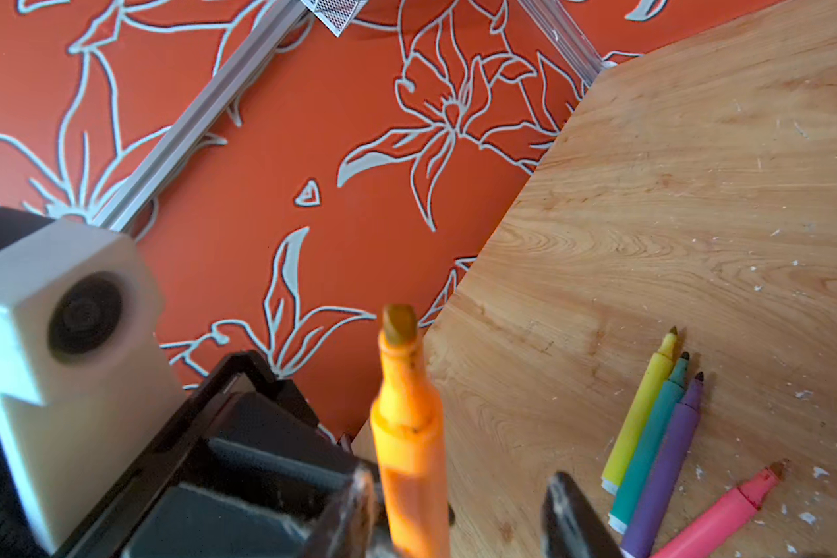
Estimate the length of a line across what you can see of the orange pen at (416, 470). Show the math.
Physical size ~ 1.4 cm
Opposite edges: (380, 473), (445, 469)
Apparent size = sqrt((445 - 380)**2 + (473 - 469)**2) = 65 px
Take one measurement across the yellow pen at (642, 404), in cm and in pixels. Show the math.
Physical size ~ 12.3 cm
Opposite edges: (605, 489), (676, 328)
Apparent size = sqrt((676 - 605)**2 + (489 - 328)**2) = 176 px
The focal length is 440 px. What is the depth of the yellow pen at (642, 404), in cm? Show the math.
Depth = focal length * physical size / apparent size = 440 * 12.3 / 176 = 30.8 cm
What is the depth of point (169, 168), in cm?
56.7
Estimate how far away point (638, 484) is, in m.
0.29
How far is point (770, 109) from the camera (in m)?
0.42
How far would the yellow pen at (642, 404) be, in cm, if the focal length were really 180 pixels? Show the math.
Depth = focal length * physical size / apparent size = 180 * 12.3 / 176 = 12.6 cm
